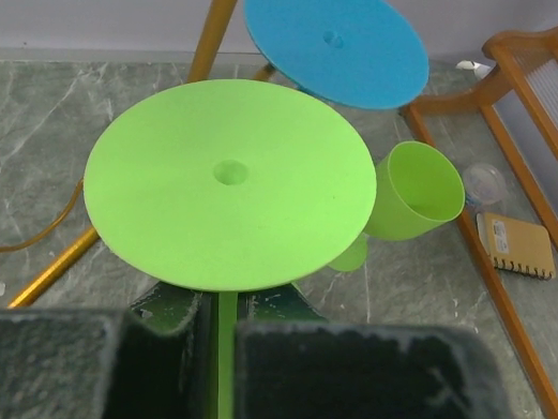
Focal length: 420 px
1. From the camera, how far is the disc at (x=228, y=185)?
around 101mm
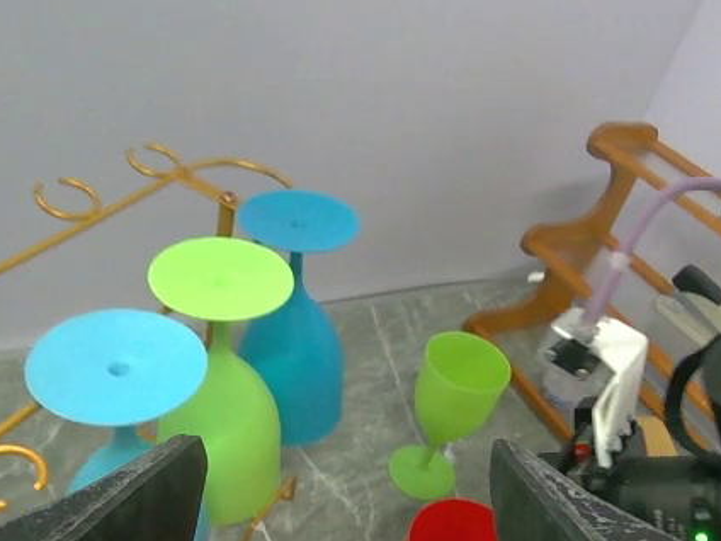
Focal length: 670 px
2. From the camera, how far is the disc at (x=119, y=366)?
around 290mm
